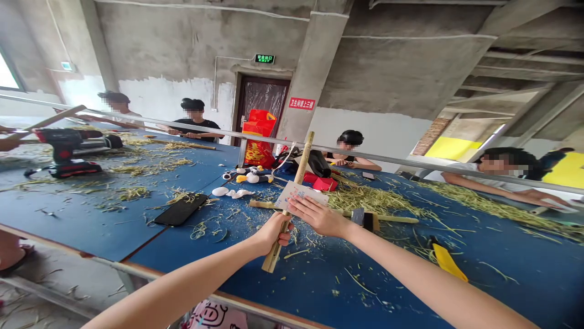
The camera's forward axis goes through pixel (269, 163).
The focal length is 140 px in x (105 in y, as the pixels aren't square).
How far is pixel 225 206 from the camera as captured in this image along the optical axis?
0.495 metres

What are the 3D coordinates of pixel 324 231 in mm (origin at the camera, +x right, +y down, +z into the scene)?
(134, 222, 351)

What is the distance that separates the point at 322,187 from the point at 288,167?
26.9 centimetres

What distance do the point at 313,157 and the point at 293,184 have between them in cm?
37.9

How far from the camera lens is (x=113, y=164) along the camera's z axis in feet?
2.280

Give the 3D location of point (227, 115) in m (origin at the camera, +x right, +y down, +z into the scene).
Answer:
(-0.868, -1.293, 2.930)

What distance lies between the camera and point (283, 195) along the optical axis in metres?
0.414

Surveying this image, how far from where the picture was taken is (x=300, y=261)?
332 millimetres

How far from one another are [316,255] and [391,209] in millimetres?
520

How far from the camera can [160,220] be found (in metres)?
0.394

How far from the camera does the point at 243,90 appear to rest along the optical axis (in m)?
2.786

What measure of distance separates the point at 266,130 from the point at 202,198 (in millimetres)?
541

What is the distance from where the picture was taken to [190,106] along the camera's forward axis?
4.717ft

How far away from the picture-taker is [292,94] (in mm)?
2338

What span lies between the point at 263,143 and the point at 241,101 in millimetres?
2598

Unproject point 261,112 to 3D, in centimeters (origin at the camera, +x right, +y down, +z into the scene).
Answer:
(-4.9, -37.2, 79.1)

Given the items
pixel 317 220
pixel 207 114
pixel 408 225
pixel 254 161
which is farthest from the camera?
pixel 207 114

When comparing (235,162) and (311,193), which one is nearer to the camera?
(311,193)

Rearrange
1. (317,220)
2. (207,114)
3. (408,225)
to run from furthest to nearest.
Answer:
(207,114) > (408,225) > (317,220)

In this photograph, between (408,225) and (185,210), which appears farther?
(408,225)

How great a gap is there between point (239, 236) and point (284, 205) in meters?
0.157

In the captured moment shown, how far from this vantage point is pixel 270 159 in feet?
2.875

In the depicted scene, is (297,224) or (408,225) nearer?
(297,224)
